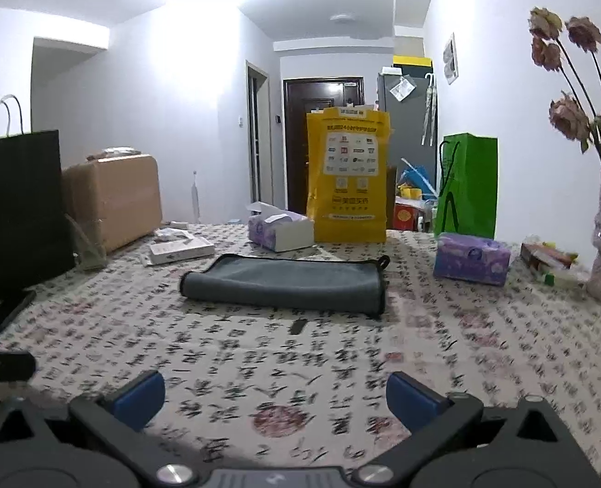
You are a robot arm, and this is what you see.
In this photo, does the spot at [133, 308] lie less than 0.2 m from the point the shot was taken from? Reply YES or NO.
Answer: NO.
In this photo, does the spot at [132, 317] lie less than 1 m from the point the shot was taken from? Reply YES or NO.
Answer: YES.
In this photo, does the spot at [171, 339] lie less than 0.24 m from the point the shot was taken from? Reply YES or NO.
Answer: NO.
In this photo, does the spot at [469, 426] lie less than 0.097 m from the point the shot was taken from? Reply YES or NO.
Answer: YES.
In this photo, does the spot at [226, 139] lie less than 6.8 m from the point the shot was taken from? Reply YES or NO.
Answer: YES.
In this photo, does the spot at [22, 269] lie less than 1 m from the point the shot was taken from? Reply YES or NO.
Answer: YES.
